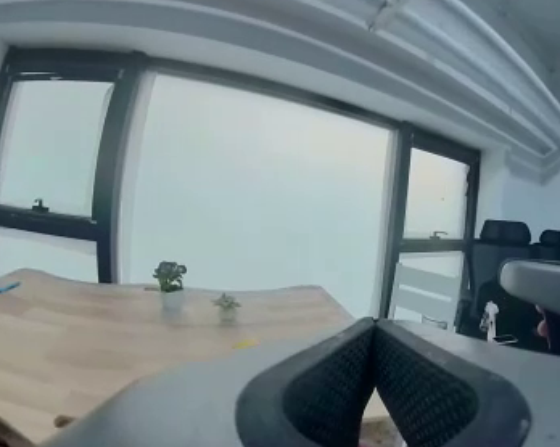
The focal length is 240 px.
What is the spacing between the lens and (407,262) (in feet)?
5.212

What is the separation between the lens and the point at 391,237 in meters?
1.500

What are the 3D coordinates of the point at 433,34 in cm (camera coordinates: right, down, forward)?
(64.0, -89.8, 77.2)

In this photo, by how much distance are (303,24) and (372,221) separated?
4.067ft

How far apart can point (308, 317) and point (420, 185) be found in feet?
4.358

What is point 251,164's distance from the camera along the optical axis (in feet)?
4.504

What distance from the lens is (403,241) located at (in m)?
1.538

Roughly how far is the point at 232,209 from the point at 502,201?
6.566 ft

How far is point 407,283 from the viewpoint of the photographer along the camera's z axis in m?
1.126

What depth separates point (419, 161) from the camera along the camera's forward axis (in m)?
1.524

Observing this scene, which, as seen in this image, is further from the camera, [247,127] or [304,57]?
[247,127]

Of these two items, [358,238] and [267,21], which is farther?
[358,238]

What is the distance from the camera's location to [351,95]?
4.083 feet

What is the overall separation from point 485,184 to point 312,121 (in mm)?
1577

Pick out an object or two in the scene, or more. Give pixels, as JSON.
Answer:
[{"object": "table", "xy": [73, 343]}]

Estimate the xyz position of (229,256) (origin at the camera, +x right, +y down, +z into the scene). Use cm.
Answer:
(-28.3, 18.2, 140.9)

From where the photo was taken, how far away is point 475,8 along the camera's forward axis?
3.456ft

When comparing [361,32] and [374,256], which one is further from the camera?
[374,256]
